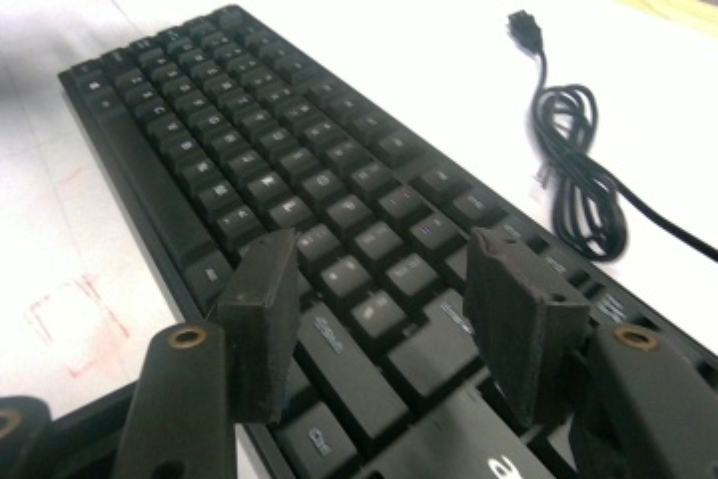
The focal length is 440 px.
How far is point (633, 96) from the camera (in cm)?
24.9
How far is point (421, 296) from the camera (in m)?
0.149
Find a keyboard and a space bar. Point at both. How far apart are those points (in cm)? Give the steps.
Keyboard: at (246, 148), depth ≈ 20.3 cm
Space bar: at (184, 236), depth ≈ 17.4 cm
Offset across the image ≈ 4.5 cm
Depth offset = 20.3 − 17.4 = 2.9 cm
Distance = √(offset across the image² + depth offset²) = √(4.5² + 2.9²) = 5.4 cm
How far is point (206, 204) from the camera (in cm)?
18.2
